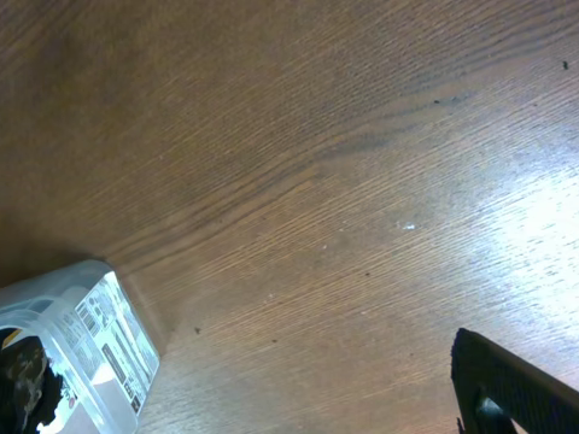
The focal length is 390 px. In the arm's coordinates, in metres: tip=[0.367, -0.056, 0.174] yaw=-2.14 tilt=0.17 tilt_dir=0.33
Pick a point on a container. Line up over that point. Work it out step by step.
Container: pixel (66, 306)
Going straight down, the gripper lands at: (272, 182)
Offset right in the image ≈ -0.118 m
Offset up in the image ≈ -0.065 m
Image right, in the arm's axes = (cos(yaw), sin(yaw)) = (cos(-2.14), sin(-2.14)) = (-0.539, -0.842)
Image up, in the arm's axes = (-sin(yaw), cos(yaw)) = (0.842, -0.539)
Move = offset right × image right + offset up × image up = -0.118 × (-0.539, -0.842) + (-0.065) × (0.842, -0.539) = (0.009, 0.134) m
Goal = tip + move = (0.367, -0.056) + (0.009, 0.134) = (0.376, 0.078) m
Length of the move = √(0.009² + 0.134²) = 0.134 m
Already lined up (within 0.02 m)? 0.134 ≥ 0.02, so no
